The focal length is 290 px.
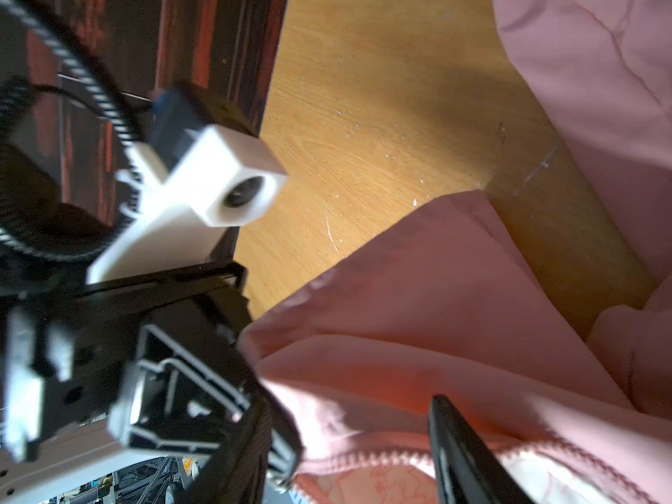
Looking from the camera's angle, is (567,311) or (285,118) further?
(285,118)

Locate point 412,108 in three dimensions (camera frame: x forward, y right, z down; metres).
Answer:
(0.295, 0.080, -0.139)

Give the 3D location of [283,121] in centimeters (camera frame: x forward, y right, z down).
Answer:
(47.6, -8.5, -20.1)

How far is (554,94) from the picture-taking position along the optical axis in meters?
0.199

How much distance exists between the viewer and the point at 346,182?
1.216ft

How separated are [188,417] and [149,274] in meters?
0.064

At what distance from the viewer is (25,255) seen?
14.2 cm

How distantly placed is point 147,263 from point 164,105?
66 millimetres

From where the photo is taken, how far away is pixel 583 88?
17.8 centimetres

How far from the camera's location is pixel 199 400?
0.130 metres

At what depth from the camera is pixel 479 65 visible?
9.65 inches

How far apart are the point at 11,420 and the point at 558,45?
322 millimetres

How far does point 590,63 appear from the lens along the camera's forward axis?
0.168m

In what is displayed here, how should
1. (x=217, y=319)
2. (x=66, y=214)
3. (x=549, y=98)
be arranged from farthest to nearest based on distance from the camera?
(x=549, y=98) → (x=66, y=214) → (x=217, y=319)

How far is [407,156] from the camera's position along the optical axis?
30.1 centimetres

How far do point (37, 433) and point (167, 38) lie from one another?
0.534 metres

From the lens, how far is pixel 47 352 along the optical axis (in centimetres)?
10.6

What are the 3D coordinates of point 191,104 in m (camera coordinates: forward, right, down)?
(0.106, -0.052, -0.050)

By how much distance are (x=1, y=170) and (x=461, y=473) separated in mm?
203

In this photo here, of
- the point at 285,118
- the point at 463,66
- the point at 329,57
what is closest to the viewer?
the point at 463,66

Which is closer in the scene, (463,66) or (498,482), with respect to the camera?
(498,482)

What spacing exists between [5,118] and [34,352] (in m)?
0.083

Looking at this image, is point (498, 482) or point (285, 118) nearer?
point (498, 482)
